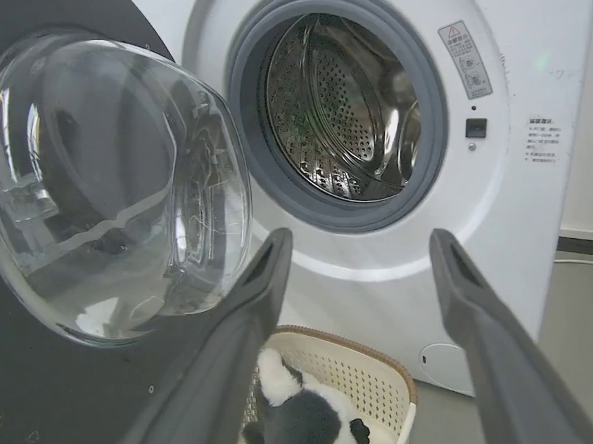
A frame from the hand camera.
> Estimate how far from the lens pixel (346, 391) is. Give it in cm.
59.5 cm.
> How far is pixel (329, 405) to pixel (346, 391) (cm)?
11.4 cm.
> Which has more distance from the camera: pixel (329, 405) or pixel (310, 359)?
Pixel (310, 359).
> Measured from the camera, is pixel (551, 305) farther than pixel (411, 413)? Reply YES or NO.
YES.
